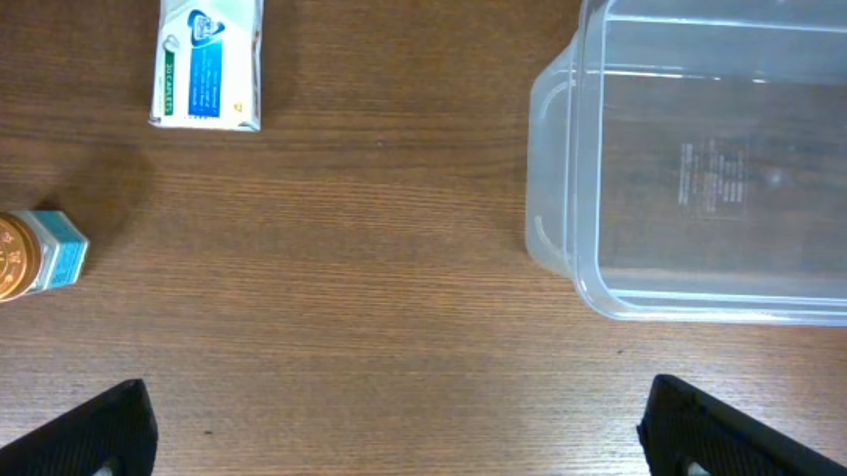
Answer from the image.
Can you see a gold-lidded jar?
yes
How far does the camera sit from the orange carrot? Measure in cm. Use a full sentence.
I can't find the orange carrot in this picture.
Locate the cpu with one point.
The camera can't see the cpu from here.
